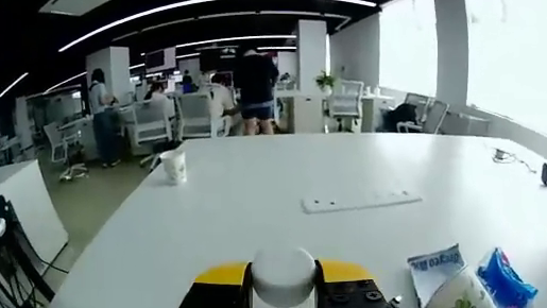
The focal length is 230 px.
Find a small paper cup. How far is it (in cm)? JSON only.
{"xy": [173, 167], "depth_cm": 54.4}
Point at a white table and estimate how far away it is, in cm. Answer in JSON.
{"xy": [266, 181], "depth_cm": 57.4}
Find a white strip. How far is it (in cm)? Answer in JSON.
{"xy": [361, 201], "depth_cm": 46.8}
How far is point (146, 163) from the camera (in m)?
2.827
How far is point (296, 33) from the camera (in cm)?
490.9
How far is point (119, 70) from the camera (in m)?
4.336
